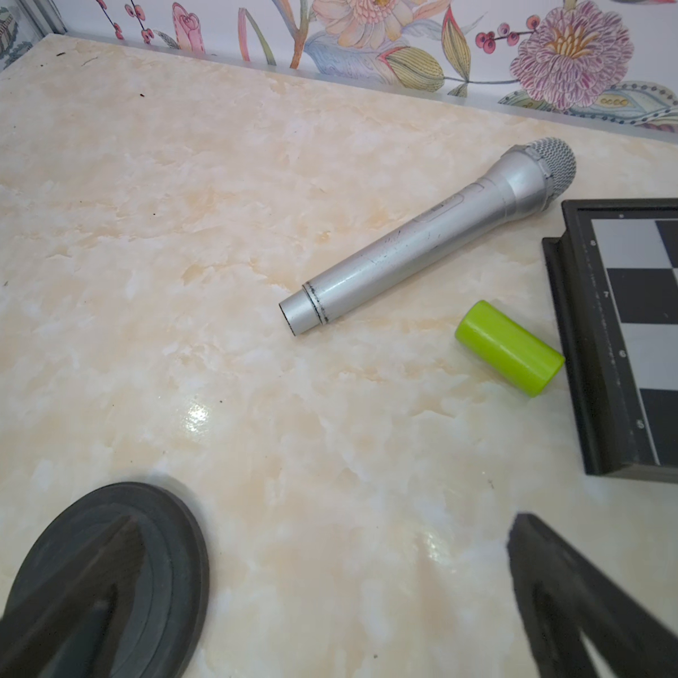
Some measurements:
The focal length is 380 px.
<question>Tell me the width of the smooth lime-green cylinder in the real world. (in metres) Number only.</question>
<answer>0.029</answer>
<question>What's the camera's distance to the smooth lime-green cylinder? (in metres) Number only.</question>
<answer>0.235</answer>
